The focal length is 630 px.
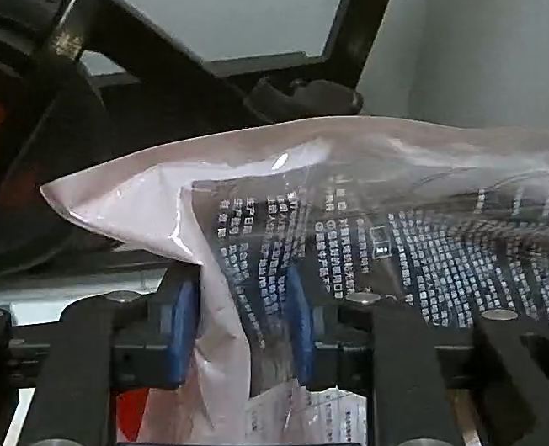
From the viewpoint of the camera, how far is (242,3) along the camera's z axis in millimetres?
1074

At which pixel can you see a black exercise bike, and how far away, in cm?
(101,23), 73.6 cm

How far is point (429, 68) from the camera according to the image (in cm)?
119.9

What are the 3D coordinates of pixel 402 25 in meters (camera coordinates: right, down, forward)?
(0.250, -0.375, 1.164)

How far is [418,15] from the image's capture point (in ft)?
3.79

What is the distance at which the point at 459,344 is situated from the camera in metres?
0.10

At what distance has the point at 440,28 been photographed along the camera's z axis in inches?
44.16

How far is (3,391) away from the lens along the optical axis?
0.09 m

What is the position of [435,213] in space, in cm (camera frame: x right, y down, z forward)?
(4.6, -0.2, 17.6)

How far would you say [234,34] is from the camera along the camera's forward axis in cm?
110.9

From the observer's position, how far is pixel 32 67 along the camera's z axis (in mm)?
701
